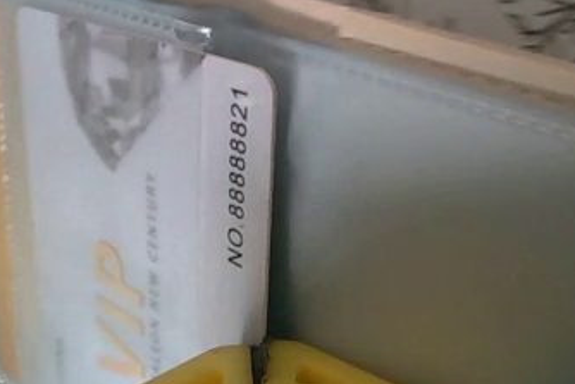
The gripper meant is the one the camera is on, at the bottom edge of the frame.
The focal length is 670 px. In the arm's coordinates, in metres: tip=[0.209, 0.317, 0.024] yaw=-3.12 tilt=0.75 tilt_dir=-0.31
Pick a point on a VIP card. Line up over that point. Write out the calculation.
VIP card: pixel (131, 226)
Going straight down, the gripper lands at: (309, 341)
Offset right in the image ≈ -0.022 m
Offset up in the image ≈ 0.017 m
Image right, in the arm's axes = (cos(yaw), sin(yaw)) = (cos(-3.12), sin(-3.12)) = (-1.000, -0.022)
Image up, in the arm's axes = (-sin(yaw), cos(yaw)) = (0.022, -1.000)
Move = offset right × image right + offset up × image up = -0.022 × (-1.000, -0.022) + 0.017 × (0.022, -1.000) = (0.022, -0.017) m
Target = tip + move = (0.209, 0.317) + (0.022, -0.017) = (0.231, 0.300) m
Distance to move = √(0.022² + (-0.017)²) = 0.028 m
Lined up to begin with (within 0.02 m)? 0.028 ≥ 0.02, so no
